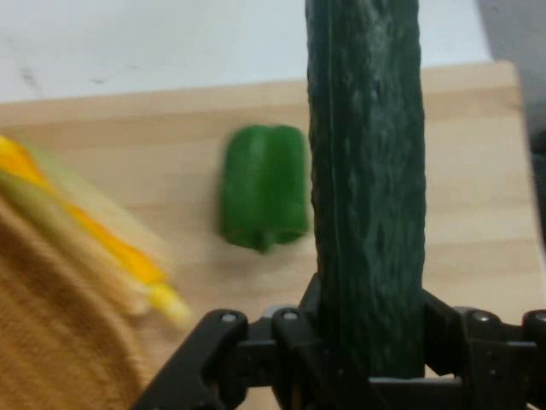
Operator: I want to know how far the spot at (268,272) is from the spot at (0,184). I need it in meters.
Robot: About 0.195m.
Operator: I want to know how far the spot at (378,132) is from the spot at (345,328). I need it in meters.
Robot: About 0.051m.
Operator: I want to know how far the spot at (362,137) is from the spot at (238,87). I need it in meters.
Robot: About 0.302m.
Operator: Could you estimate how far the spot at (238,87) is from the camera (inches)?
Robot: About 16.5in.
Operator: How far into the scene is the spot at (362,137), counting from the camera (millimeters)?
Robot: About 130mm.
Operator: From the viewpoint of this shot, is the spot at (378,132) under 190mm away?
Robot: Yes.
